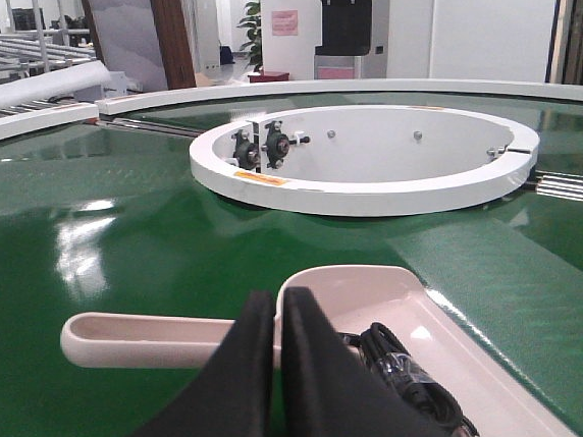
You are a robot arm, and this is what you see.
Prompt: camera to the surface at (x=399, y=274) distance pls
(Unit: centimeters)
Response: The depth of the surface at (x=399, y=274) is 45.1 centimeters.

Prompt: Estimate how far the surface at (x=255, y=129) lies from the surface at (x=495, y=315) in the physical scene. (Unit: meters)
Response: The surface at (x=495, y=315) and the surface at (x=255, y=129) sit about 0.726 meters from each other.

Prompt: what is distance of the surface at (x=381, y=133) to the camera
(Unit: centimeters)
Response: The surface at (x=381, y=133) is at a depth of 116.9 centimeters.

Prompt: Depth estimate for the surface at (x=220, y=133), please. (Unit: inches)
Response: The estimated depth of the surface at (x=220, y=133) from the camera is 37.3 inches.

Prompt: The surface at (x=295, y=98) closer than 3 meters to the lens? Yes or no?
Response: Yes

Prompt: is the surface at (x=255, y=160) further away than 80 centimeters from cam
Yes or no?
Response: Yes

